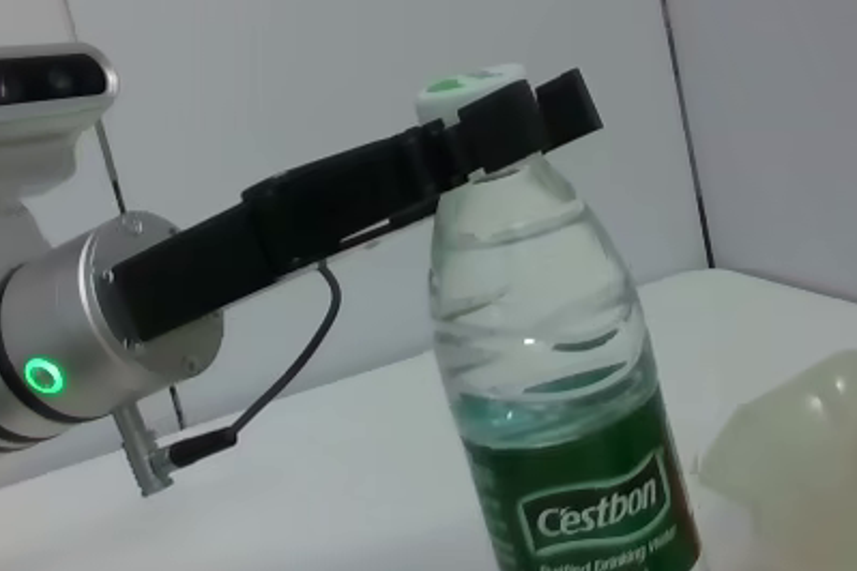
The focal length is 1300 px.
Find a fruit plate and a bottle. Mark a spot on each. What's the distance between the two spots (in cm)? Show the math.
Fruit plate: at (812, 458), depth ≈ 52.9 cm
Bottle: at (540, 329), depth ≈ 34.8 cm
Offset across the image ≈ 14.0 cm
Depth offset = 52.9 - 34.8 = 18.1 cm
Straight-line distance = √(offset across the image² + depth offset²) = √(14.0² + 18.1²) = 22.9 cm
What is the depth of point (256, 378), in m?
0.867
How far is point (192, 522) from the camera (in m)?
0.690
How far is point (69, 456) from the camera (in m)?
0.833
